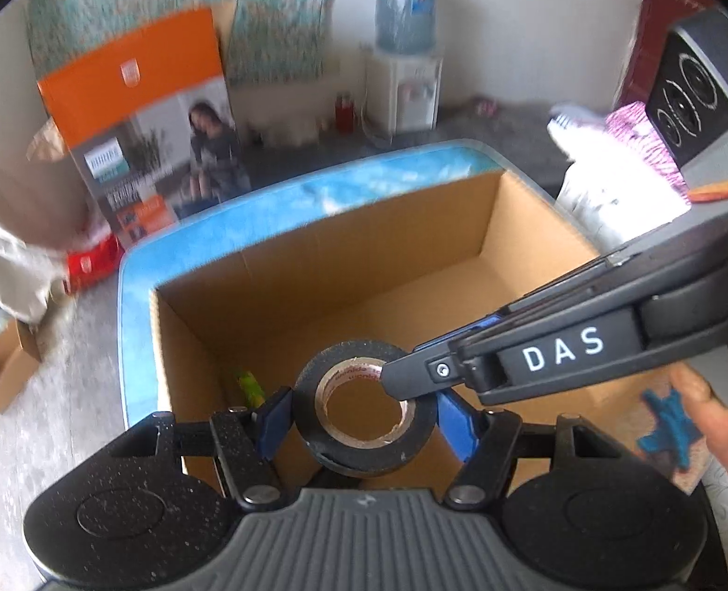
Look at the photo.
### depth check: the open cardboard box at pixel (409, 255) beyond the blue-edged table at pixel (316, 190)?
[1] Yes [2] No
[2] No

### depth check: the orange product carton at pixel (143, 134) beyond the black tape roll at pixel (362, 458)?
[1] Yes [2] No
[1] Yes

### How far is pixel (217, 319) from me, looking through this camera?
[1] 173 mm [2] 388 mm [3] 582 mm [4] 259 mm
[4] 259 mm

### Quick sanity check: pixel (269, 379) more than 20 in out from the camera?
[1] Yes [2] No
[2] No

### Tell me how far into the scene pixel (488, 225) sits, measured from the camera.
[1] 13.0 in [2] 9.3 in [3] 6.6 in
[1] 13.0 in

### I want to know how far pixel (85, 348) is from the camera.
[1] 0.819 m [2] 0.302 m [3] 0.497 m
[1] 0.819 m

